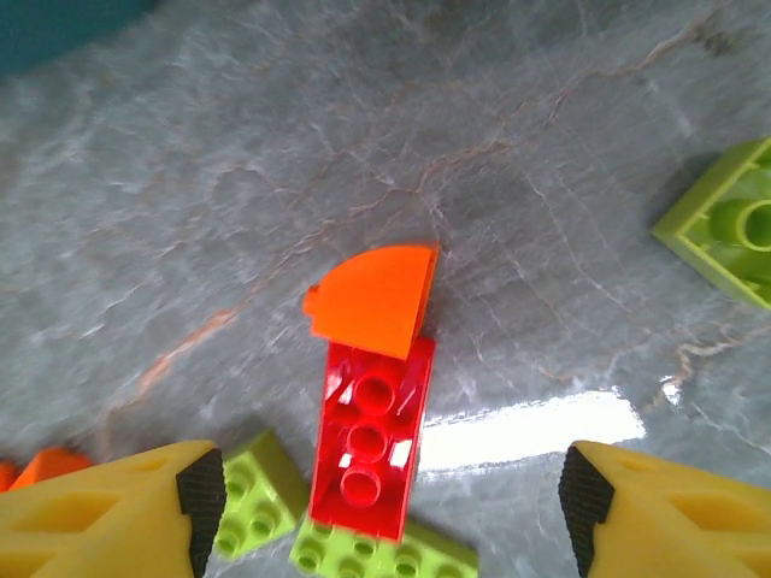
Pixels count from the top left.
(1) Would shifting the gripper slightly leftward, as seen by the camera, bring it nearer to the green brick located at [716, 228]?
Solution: no
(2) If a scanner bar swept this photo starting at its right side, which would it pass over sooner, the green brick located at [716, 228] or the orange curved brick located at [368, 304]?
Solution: the green brick
